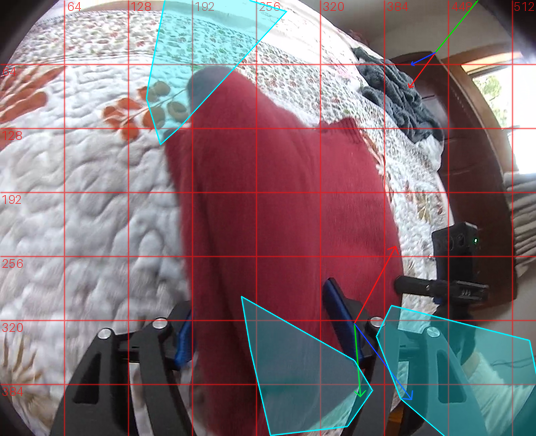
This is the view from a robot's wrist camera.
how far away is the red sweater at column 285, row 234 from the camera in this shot about 0.083 metres
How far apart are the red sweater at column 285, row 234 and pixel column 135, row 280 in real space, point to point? about 0.093 metres
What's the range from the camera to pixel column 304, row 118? about 0.271 metres
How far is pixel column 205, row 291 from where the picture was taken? about 0.080 metres
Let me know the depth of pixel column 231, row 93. about 0.085 metres
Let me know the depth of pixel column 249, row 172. about 0.080 metres
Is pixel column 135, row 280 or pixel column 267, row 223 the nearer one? pixel column 267, row 223
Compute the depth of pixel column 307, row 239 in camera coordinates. about 0.093 metres
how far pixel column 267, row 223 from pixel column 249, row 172 about 0.021 metres
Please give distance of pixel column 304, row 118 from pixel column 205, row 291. about 0.281 metres
